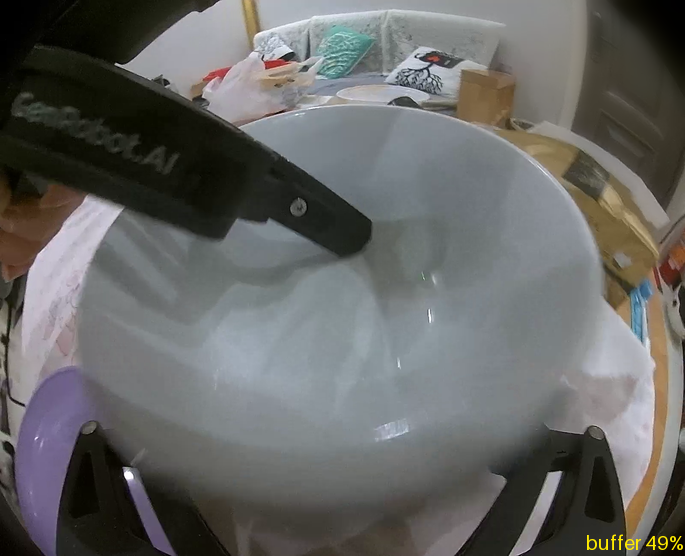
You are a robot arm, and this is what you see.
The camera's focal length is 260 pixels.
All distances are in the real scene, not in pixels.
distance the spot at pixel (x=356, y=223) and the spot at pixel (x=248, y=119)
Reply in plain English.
Looks like 13.9 in.
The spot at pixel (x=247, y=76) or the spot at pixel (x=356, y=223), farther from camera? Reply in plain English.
The spot at pixel (x=247, y=76) lies farther out.
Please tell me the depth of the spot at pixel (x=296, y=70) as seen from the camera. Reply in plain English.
13.7 in or so.
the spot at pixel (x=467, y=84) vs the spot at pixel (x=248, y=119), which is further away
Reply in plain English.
The spot at pixel (x=467, y=84), by depth.
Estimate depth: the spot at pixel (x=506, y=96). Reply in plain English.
Close to 29.5 in.
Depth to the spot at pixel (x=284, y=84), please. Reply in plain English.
Close to 12.8 in.
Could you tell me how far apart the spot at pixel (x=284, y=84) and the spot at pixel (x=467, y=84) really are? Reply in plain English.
They're about 23.7 in apart.
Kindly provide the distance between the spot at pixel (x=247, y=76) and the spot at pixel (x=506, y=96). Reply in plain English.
Roughly 44.7 in.
